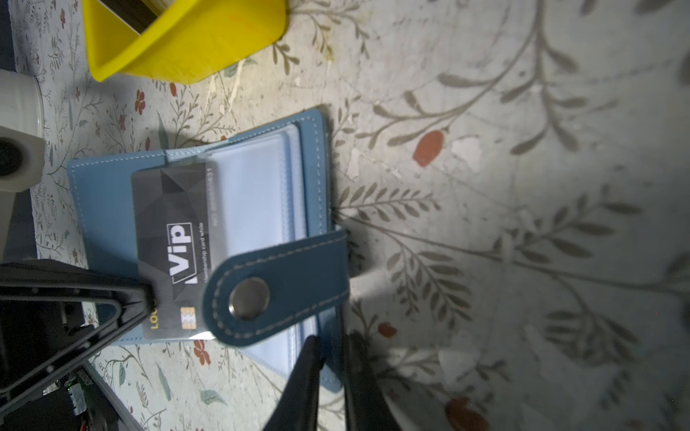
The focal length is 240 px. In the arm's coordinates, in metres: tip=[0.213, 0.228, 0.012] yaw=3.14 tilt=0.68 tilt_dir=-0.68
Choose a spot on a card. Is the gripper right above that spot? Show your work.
Card: at (171, 224)
Going straight down, the gripper lands at: (336, 349)
Error right in the picture ≈ -0.083 m
Error up in the picture ≈ 0.043 m
Picture right, in the arm's axes = (cos(yaw), sin(yaw)) = (cos(3.14), sin(3.14)) = (-1.000, 0.002)
Picture up, in the arm's axes = (-sin(yaw), cos(yaw)) = (-0.002, -1.000)
Move = error right · picture right + error up · picture up = -0.083 · (-1.000, 0.002) + 0.043 · (-0.002, -1.000) = (0.083, -0.043) m
Target = tip + move = (0.213, 0.228) + (0.083, -0.043) = (0.296, 0.185) m
Distance to move = √(0.083² + (-0.043)²) = 0.093 m
Lined up (within 0.02 m)? 0.093 ≥ 0.02, so no
